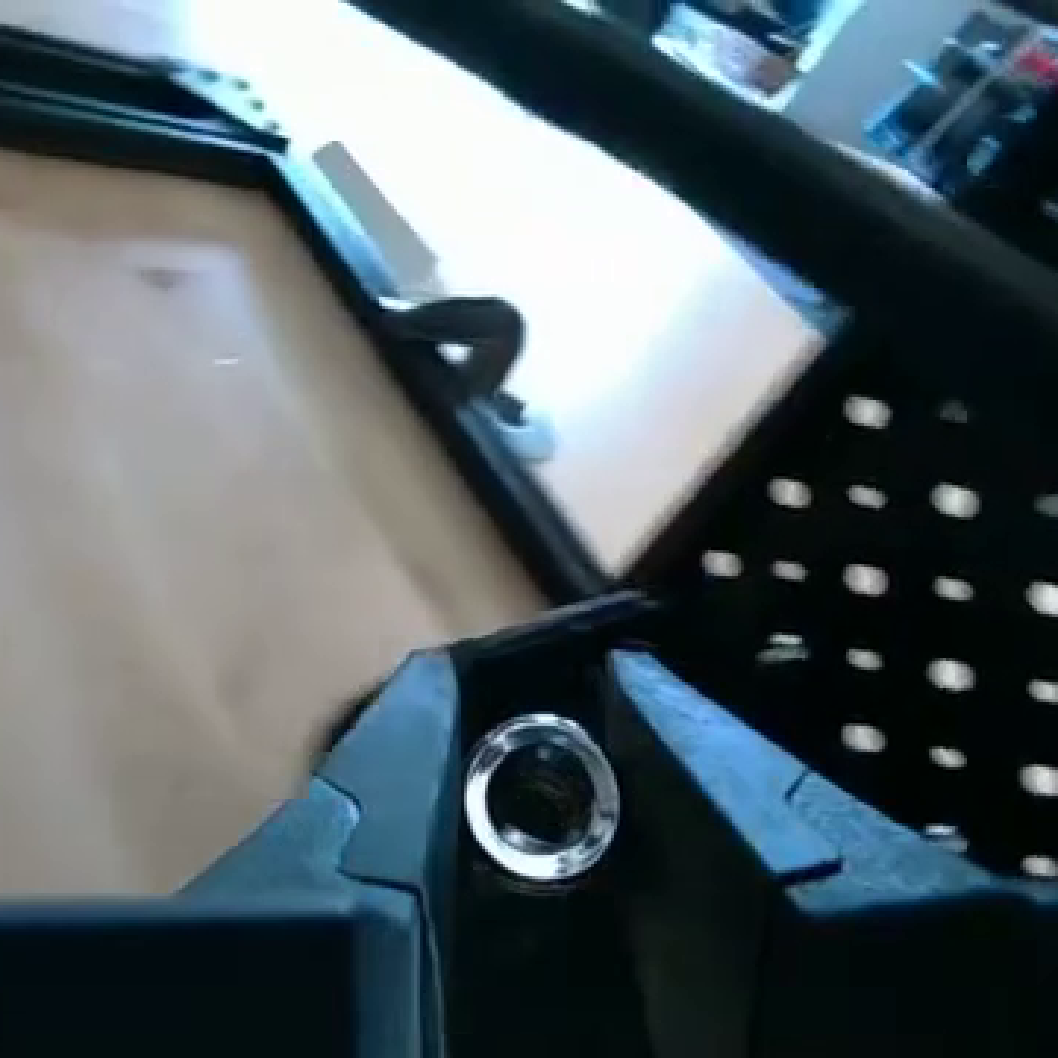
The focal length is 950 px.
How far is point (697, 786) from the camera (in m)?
0.07
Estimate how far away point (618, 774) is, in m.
0.09
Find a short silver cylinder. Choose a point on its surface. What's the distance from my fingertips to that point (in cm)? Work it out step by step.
Where the fingertips would meet: pixel (537, 696), depth ≈ 10.9 cm
Short silver cylinder: pixel (539, 862), depth ≈ 9.1 cm
Forward = object depth - fingertip depth = 9.1 - 10.9 = -1.8 cm
Right of the fingertips ≈ -0.2 cm
Down from the fingertips ≈ 1.3 cm
Total distance = √(forward² + right² + down²) = √((-1.8)² + (-0.2)² + 1.3²) = 2.2 cm
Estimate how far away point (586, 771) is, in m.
0.09
